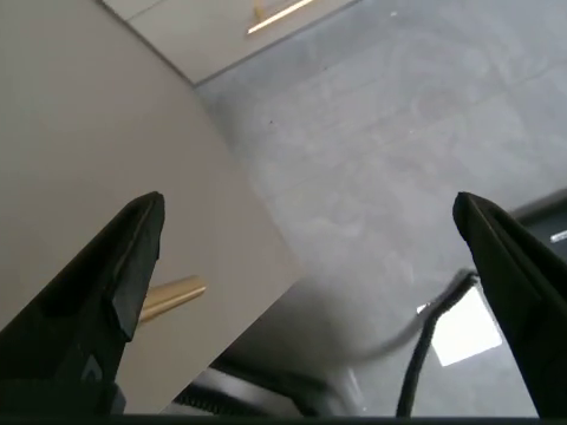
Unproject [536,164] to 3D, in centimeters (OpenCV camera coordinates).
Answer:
(46.2, -8.7, 70.8)

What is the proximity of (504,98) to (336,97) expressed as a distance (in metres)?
0.312

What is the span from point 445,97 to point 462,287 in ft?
1.184

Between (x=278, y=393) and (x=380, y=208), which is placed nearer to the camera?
(x=278, y=393)

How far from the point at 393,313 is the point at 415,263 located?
104mm

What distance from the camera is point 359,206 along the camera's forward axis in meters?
0.765

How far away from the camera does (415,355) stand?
0.728 meters

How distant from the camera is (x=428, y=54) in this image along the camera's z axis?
0.747m

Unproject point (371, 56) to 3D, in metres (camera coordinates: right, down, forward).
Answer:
(0.173, -0.308, 0.765)

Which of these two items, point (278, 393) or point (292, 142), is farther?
point (292, 142)

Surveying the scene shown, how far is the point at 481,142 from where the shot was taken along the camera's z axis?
2.393ft

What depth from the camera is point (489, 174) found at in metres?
0.727

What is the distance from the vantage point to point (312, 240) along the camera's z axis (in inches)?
30.62

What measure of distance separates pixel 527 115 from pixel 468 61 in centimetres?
14.6

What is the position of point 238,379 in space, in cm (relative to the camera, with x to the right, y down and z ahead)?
(-6.5, 23.8, 55.3)

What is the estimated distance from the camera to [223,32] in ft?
1.815

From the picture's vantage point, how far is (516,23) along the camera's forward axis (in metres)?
0.722

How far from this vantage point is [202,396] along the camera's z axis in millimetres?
543

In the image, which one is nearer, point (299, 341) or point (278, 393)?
point (278, 393)

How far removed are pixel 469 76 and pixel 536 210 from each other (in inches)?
10.96

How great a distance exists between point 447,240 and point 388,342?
22.8cm
